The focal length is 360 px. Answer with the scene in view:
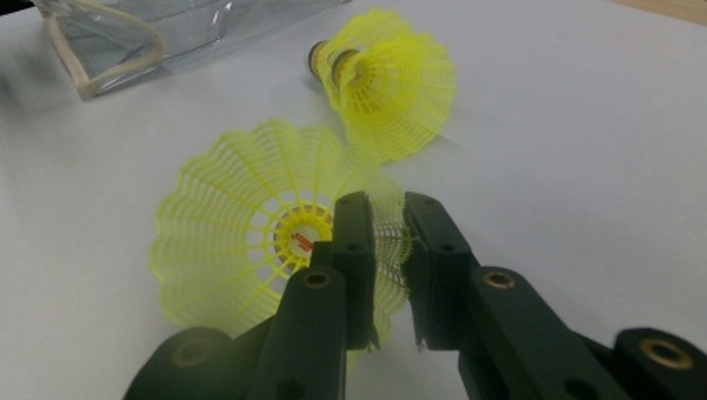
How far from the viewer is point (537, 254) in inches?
6.01

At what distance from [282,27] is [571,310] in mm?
304

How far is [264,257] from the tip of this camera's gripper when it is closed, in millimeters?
78

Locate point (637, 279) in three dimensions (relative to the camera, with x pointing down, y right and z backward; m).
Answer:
(0.031, 0.113, -0.141)

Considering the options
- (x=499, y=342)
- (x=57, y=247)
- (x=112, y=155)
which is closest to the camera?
(x=499, y=342)

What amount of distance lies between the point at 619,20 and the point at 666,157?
0.502 ft

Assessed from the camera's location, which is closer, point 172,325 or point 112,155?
point 172,325

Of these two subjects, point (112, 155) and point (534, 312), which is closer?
point (534, 312)

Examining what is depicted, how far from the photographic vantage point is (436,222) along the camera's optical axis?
90 millimetres

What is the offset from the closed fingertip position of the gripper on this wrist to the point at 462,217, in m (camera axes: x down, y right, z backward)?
(0.000, 0.042, -0.056)

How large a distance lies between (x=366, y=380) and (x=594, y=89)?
218mm

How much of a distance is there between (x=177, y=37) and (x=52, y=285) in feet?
0.781

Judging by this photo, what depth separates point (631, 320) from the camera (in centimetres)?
13.2

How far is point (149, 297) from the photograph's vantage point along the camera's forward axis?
15.6 centimetres

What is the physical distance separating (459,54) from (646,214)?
0.162 metres

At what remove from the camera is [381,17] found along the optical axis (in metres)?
0.192

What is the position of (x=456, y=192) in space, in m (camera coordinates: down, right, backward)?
(-0.004, 0.051, -0.179)

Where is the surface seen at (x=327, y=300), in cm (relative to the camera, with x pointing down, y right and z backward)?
(1.8, -0.4, -6.5)

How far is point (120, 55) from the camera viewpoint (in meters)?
0.304

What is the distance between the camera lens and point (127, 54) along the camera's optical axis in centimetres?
30.3

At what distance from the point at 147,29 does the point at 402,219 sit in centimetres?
26.4

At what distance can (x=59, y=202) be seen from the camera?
201mm

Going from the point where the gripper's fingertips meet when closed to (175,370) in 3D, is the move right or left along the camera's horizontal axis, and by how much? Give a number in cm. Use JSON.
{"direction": "left", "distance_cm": 3.5}

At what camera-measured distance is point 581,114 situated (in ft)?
0.682

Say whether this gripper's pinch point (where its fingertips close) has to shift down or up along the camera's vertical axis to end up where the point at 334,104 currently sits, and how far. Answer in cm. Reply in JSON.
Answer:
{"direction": "up", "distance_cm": 6.2}

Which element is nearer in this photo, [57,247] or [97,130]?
[57,247]

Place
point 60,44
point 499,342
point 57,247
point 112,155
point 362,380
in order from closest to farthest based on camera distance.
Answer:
point 499,342 < point 362,380 < point 57,247 < point 112,155 < point 60,44
